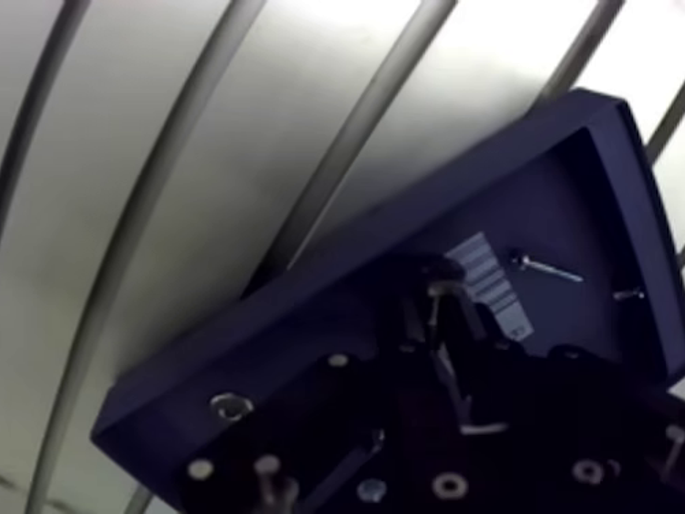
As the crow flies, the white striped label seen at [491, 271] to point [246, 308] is 8.5 cm.
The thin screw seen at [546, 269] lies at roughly 17.8 cm from the camera.
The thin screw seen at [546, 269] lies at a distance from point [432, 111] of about 6.9 cm.
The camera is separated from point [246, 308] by 16.8 cm.
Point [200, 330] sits 17.6 cm from the camera.
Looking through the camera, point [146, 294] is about 17.8 cm away.
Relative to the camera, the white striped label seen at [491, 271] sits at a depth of 17.9 cm.
